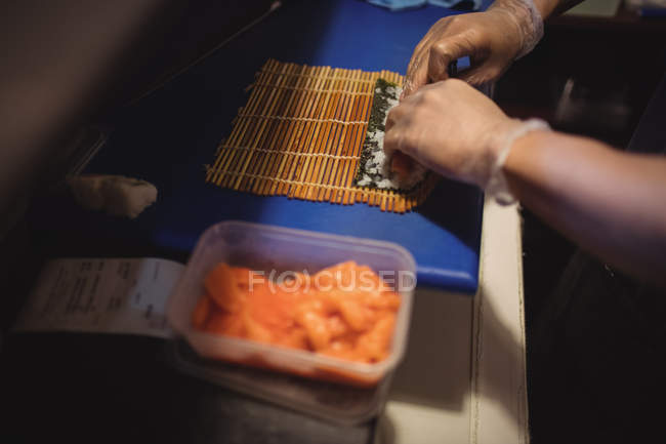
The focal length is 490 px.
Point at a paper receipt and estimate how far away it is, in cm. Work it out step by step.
Position in the image: (101, 296)
Edge pixels: (24, 307), (171, 290)
Apparent size = √((171 − 24)² + (307 − 290)²) = 148 px
Physical size ≈ 12.8 cm
Distance from the camera = focal length × physical size ÷ apparent size = 490 × 12.8 ÷ 148 = 42.4 cm
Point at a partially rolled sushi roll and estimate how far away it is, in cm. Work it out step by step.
Position in the image: (375, 149)
Edge pixels: (377, 79), (389, 189)
Apparent size = √((389 − 377)² + (189 − 79)²) = 111 px
Physical size ≈ 11.5 cm
Distance from the camera = focal length × physical size ÷ apparent size = 490 × 11.5 ÷ 111 = 50.8 cm
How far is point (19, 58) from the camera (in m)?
0.405
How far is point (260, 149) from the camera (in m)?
0.537
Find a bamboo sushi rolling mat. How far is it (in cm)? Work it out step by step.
Position in the image: (306, 137)
Edge pixels: (233, 129), (433, 176)
Apparent size = √((433 − 233)² + (176 − 129)²) = 205 px
Physical size ≈ 23.1 cm
Distance from the camera = focal length × physical size ÷ apparent size = 490 × 23.1 ÷ 205 = 55.2 cm
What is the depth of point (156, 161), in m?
0.531
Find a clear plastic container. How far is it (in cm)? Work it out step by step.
Position in the image: (280, 260)
Edge pixels: (179, 281), (411, 308)
Apparent size = √((411 − 179)² + (308 − 281)²) = 234 px
Physical size ≈ 19.6 cm
Distance from the camera = focal length × physical size ÷ apparent size = 490 × 19.6 ÷ 234 = 41.0 cm
